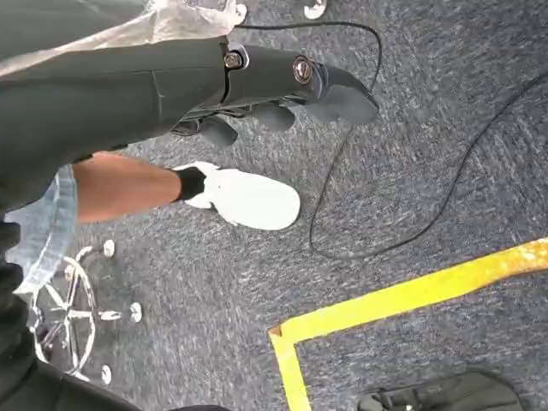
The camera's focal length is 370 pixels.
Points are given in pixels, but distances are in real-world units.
Pixel x=374, y=58 and pixel x=341, y=353 are twenty-two inches apart.
The straight-line distance between pixel x=360, y=372 and pixel x=132, y=282 is twenty-four inches.
Looking through the camera, pixel x=341, y=353 is about twenty-seven inches away.
Pixel x=505, y=283 is at a depth of twenty-two inches.
